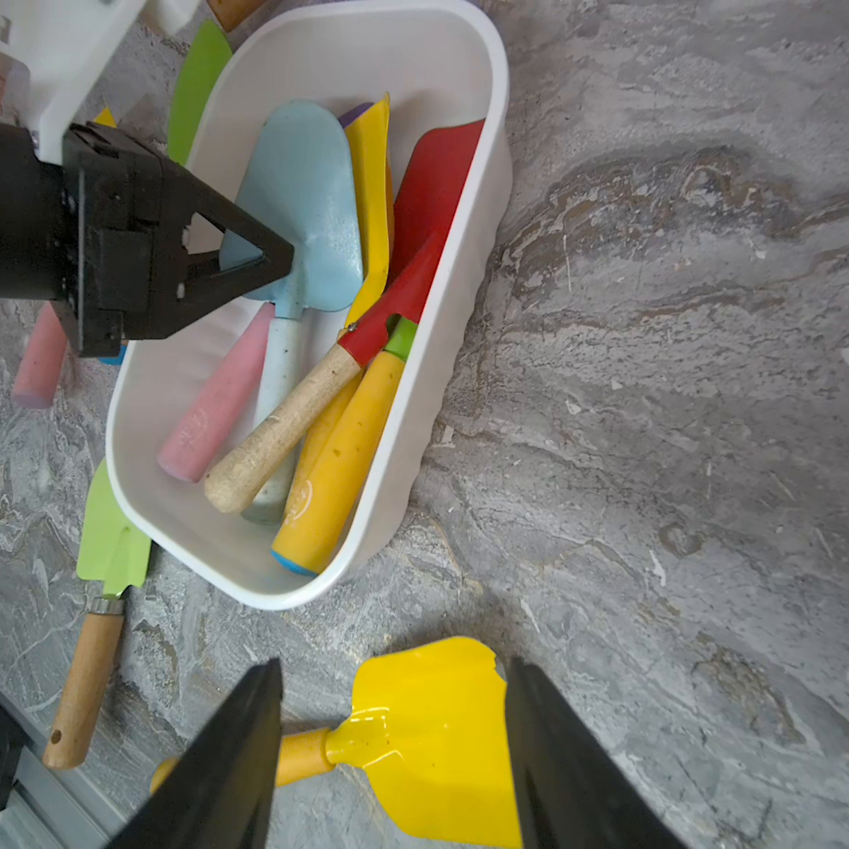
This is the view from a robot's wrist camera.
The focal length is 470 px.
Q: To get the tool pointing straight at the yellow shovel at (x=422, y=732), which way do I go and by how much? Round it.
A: Right 0.01m, down 0.13m
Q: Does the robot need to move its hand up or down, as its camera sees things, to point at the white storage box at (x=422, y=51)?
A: Up
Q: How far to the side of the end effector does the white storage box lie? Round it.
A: Right 0.01m
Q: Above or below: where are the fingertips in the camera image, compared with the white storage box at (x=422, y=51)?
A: Below
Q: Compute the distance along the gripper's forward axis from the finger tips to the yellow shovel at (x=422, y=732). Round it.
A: 0.07m
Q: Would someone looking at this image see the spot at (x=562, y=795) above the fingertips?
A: No
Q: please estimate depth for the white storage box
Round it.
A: 0.22m
